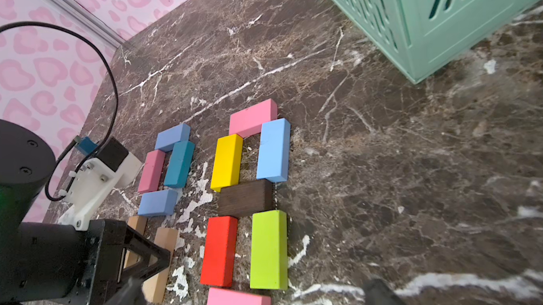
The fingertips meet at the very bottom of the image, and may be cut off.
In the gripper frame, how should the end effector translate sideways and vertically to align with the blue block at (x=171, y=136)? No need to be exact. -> Left by 12 cm; down by 8 cm
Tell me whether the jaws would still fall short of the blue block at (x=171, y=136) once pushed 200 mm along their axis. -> Yes
